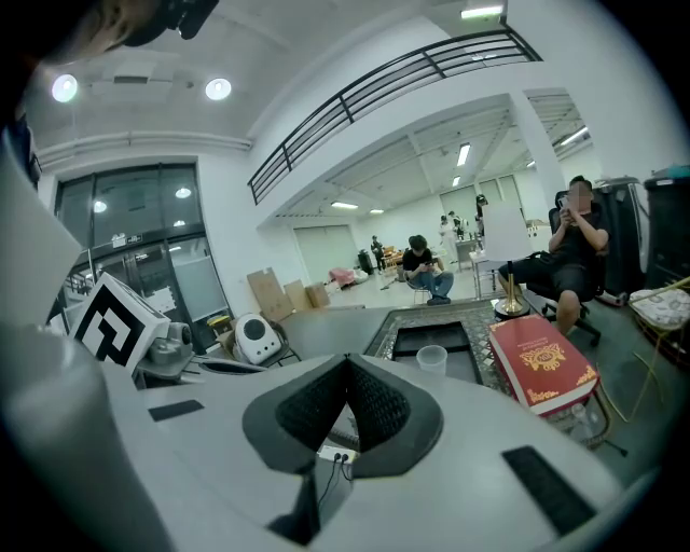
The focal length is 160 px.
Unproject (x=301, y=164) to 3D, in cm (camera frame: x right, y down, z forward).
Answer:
(-79.4, -197.9, 251.9)

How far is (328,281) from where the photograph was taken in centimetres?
557.6

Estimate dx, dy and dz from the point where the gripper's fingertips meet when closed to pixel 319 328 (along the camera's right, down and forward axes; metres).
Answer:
(-0.445, 0.855, 2.598)

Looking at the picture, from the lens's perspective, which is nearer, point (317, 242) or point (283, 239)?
point (283, 239)

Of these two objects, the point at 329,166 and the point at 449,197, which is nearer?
the point at 329,166

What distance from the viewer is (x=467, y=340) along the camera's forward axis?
375 millimetres

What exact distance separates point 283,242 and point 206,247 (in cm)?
197.3

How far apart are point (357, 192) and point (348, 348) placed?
3.87 metres

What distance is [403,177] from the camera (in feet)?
12.59

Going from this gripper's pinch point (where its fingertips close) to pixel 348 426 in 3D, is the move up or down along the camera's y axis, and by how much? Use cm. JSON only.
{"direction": "down", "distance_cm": 28.2}

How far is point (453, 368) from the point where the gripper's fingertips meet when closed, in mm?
406

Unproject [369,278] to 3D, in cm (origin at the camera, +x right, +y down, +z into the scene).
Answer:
(91.8, 12.6, 637.6)

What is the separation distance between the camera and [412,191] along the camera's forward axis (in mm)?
5002

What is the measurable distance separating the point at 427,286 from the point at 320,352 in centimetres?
161.7

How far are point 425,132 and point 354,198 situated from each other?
2685 millimetres

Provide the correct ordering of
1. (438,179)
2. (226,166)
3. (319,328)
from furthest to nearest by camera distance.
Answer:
(438,179) > (226,166) > (319,328)

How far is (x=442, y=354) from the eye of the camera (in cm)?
32.0

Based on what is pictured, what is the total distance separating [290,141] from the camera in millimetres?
2738

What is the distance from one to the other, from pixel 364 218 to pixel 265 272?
455.7 centimetres

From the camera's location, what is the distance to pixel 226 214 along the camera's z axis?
10.571 ft

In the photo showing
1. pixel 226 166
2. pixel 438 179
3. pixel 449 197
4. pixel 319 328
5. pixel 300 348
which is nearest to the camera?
pixel 300 348

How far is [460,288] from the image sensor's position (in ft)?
8.96

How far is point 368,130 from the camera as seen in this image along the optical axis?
5.970 feet

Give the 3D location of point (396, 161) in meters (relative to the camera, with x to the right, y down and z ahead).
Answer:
(1.045, -2.384, 2.910)

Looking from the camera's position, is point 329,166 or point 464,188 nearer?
point 329,166

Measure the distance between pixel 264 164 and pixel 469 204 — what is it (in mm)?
6262

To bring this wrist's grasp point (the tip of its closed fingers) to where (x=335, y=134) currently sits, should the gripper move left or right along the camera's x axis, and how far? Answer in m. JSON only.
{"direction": "left", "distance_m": 0.162}
